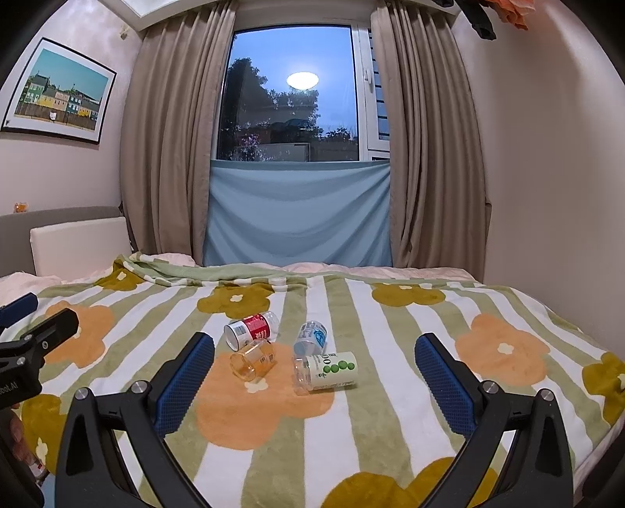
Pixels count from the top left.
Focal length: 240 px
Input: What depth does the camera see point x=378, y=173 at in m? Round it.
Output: 1.24 meters.
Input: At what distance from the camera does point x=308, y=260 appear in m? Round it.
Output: 1.34 meters.
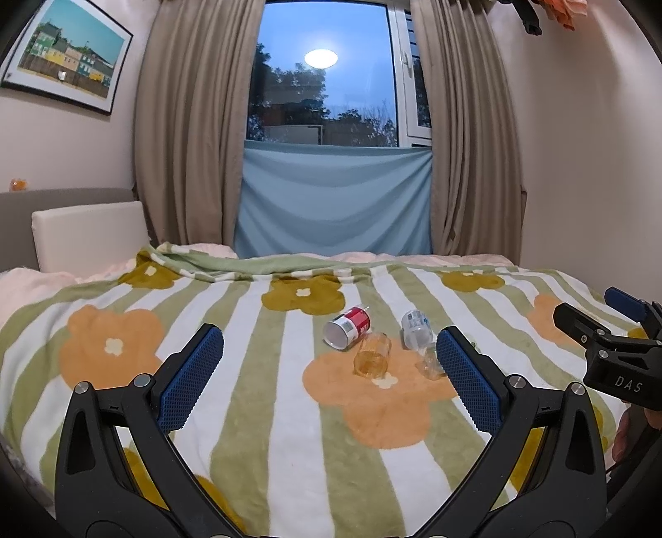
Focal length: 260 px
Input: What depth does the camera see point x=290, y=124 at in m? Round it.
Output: 1.28 meters.
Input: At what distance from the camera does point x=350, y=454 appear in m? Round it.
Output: 0.26 meters.
